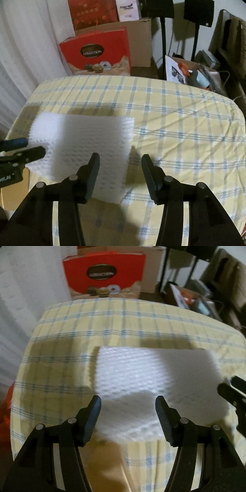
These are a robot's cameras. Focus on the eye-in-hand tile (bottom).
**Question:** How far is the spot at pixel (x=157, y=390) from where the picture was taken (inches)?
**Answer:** 5 inches, roughly.

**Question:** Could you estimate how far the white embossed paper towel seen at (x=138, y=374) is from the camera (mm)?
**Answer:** I'd say 141 millimetres.

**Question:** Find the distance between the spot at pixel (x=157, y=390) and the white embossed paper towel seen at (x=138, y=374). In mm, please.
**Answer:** They're about 30 millimetres apart.

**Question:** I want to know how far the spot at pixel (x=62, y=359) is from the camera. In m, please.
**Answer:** It's 0.16 metres away.

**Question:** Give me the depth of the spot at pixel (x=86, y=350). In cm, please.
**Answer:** 17 centimetres from the camera.

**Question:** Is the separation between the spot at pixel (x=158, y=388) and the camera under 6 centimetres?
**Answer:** No

